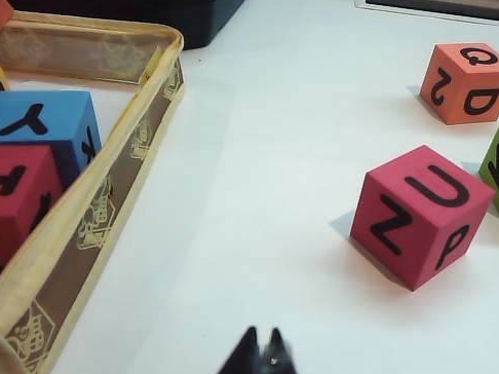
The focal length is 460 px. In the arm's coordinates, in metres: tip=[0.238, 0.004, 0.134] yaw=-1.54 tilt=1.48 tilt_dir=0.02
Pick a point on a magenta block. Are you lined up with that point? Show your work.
Magenta block: at (424, 214)
Spot straight below the gripper: below the image
Offset right in the image: about 0.072 m
Offset up in the image: about 0.118 m
Image right, in the arm's axes = (cos(yaw), sin(yaw)) = (cos(-1.54), sin(-1.54)) = (0.031, -1.000)
Image up, in the arm's axes = (-sin(yaw), cos(yaw)) = (1.000, 0.031)
Move = offset right * image right + offset up * image up = 0.072 * (0.031, -1.000) + 0.118 * (1.000, 0.031) = (0.120, -0.068) m
New position = tip + move = (0.238, 0.004) + (0.120, -0.068) = (0.358, -0.064) m
Length of the move = sqrt(0.120^2 + (-0.068)^2) = 0.138 m
Lined up (within 0.02 m)? 0.138 >= 0.02, so no
